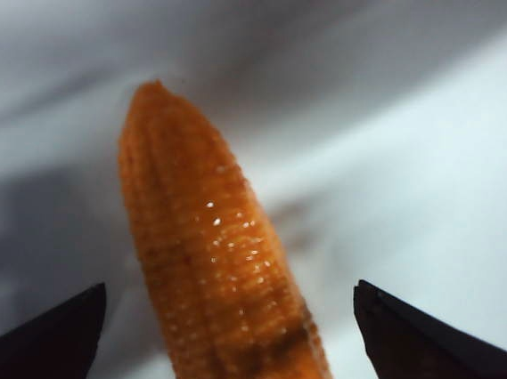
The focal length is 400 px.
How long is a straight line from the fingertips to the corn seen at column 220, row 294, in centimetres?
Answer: 1.2 centimetres
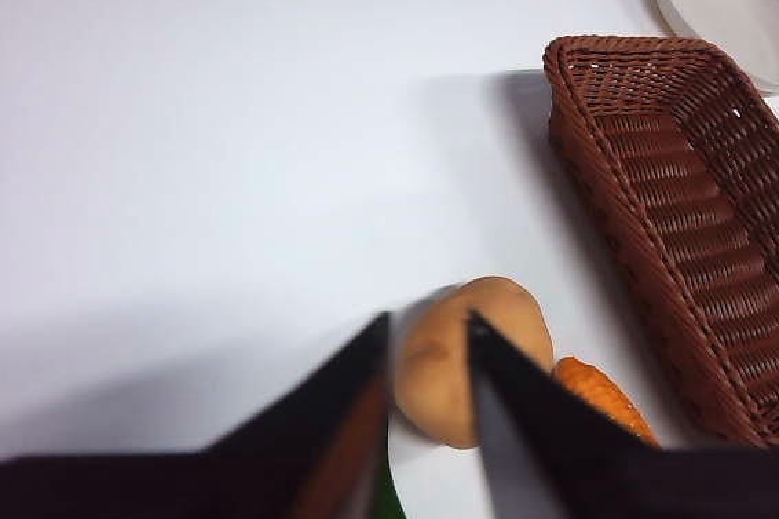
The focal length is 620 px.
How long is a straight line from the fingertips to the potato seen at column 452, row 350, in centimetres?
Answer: 15.3 centimetres
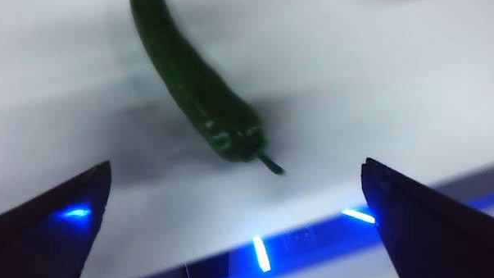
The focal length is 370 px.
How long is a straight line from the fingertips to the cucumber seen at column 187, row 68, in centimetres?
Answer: 8.5 centimetres
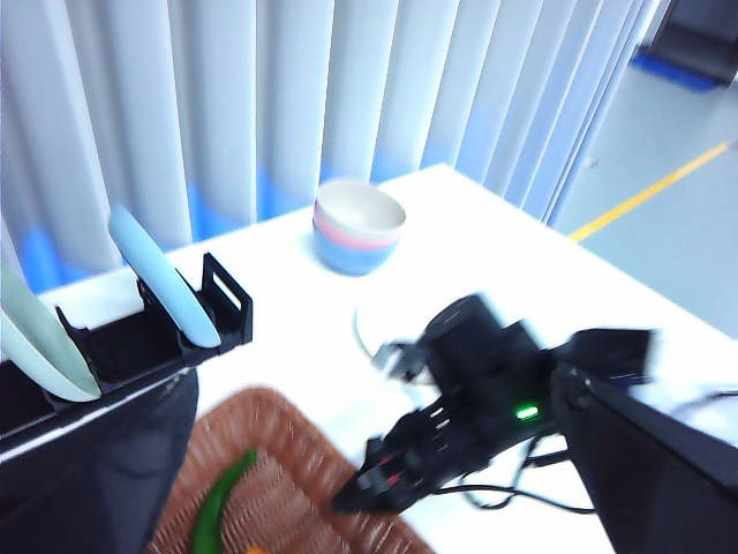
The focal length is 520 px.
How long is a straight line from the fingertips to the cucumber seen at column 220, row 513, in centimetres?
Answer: 5.5 centimetres
